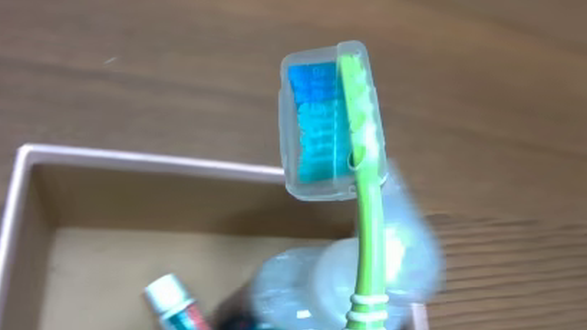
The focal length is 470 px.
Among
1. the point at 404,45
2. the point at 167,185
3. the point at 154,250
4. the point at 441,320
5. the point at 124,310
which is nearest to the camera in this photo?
the point at 167,185

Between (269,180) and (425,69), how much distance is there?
28.0cm

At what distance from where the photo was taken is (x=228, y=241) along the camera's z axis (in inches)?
12.58

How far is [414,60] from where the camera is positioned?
459 mm

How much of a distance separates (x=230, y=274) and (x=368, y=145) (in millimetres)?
236

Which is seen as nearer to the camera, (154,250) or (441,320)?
(154,250)

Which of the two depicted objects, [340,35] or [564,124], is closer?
[340,35]

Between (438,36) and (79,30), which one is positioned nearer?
(79,30)

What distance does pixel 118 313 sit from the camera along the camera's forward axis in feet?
0.92

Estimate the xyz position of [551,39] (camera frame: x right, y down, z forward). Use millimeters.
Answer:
(317, -156, 548)

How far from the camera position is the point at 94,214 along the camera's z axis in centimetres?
27.4

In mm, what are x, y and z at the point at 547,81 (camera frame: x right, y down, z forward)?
(296, -99, 518)

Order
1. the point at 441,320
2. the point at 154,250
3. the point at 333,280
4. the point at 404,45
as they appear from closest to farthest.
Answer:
1. the point at 333,280
2. the point at 154,250
3. the point at 441,320
4. the point at 404,45

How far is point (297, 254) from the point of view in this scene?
0.735 ft

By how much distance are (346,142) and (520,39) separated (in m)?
0.53

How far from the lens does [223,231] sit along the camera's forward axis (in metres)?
0.32

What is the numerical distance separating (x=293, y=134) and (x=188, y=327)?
0.679ft

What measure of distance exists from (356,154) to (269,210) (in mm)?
190

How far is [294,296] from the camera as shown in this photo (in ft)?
0.69

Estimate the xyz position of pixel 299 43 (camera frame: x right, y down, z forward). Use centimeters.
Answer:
(0.7, -10.6, 42.1)

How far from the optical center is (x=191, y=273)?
0.997 ft

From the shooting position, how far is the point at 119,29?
0.37 metres

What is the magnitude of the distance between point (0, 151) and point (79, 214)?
77 mm
